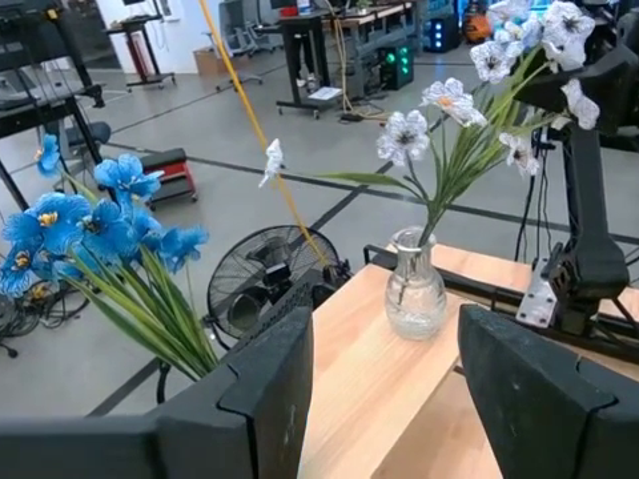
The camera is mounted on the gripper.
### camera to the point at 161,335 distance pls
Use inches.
Around 11.4 in.

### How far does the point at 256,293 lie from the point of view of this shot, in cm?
Around 167.5 cm.

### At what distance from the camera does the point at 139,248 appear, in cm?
Around 25.2 cm.

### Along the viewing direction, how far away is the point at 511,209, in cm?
Around 252.9 cm.

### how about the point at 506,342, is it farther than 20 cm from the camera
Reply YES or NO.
NO.

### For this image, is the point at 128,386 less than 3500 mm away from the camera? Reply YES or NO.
YES.

